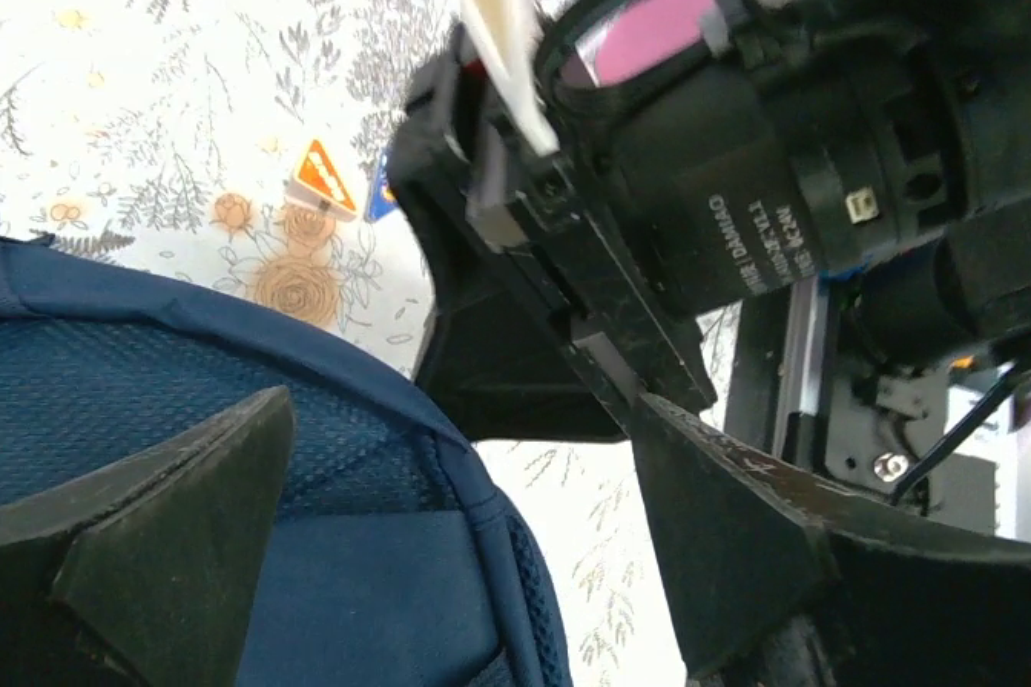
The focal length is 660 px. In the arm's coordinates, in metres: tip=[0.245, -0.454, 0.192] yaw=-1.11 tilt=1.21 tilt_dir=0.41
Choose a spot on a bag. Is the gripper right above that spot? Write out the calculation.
Bag: at (14, 361)
Going straight down, the gripper lands at: (406, 485)
Offset right in the image ≈ -0.127 m
Offset up in the image ≈ 0.023 m
Image right, in the arm's axes = (cos(yaw), sin(yaw)) = (cos(-1.11), sin(-1.11)) = (0.445, -0.896)
Image up, in the arm's axes = (-sin(yaw), cos(yaw)) = (0.896, 0.445)
Move = offset right * image right + offset up * image up = -0.127 * (0.445, -0.896) + 0.023 * (0.896, 0.445) = (-0.036, 0.124) m
Target = tip + move = (0.245, -0.454) + (-0.036, 0.124) = (0.209, -0.330) m
Distance to move = sqrt((-0.036)^2 + 0.124^2) = 0.129 m
Lined up (within 0.02 m)? 0.129 >= 0.02, so no
